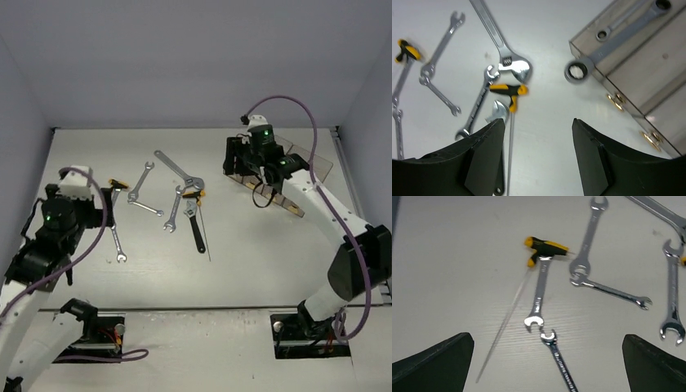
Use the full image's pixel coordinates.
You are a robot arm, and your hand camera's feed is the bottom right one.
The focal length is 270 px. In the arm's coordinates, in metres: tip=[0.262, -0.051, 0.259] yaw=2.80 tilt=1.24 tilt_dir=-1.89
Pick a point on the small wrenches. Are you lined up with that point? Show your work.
Small wrenches: pixel (566, 376)
Going straight down, the gripper lands at: (560, 381)
Offset right in the image ≈ 0.009 m
Offset up in the image ≈ 0.007 m
Image right, in the arm's axes = (cos(yaw), sin(yaw)) = (cos(2.80), sin(2.80)) = (-0.942, 0.335)
Image up, in the arm's axes = (-sin(yaw), cos(yaw)) = (-0.335, -0.942)
Move = offset right · image right + offset up · image up = 0.009 · (-0.942, 0.335) + 0.007 · (-0.335, -0.942) = (-0.011, -0.004) m
Goal = tip + move = (0.262, -0.051) + (-0.011, -0.004) = (0.251, -0.055) m
Distance to move = √((-0.011)² + (-0.004)²) = 0.012 m
Lined up (within 0.02 m)? 0.012 < 0.02, so yes
